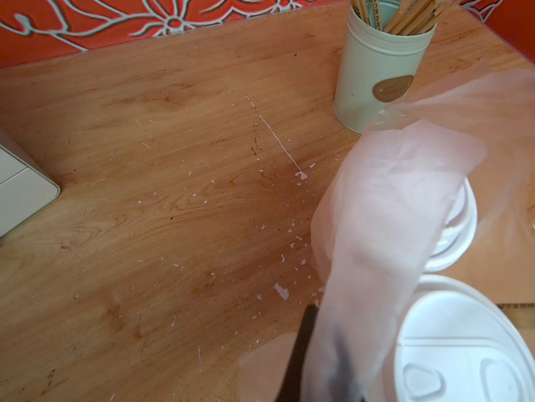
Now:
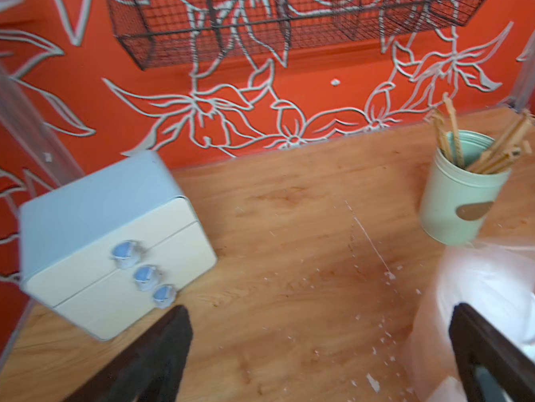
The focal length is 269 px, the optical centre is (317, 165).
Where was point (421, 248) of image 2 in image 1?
[337, 142]
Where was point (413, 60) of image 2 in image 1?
out of view
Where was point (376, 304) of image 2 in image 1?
[285, 208]
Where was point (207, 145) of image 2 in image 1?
[27, 30]
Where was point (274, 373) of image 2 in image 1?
[157, 309]
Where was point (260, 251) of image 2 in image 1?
[132, 169]
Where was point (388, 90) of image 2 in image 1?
out of view
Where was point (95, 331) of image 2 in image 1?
out of view
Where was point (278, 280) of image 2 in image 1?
[159, 201]
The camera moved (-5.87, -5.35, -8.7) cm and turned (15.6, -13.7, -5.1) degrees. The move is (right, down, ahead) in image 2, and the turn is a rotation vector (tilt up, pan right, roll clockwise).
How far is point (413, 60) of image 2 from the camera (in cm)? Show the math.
Match in image 1: out of view, so can't triangulate
Depth ≈ 63.8 cm
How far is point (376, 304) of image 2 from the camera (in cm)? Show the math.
Match in image 1: (285, 208)
Lens distortion: small, but non-square pixels can throw off triangulation
Depth ≈ 40.6 cm
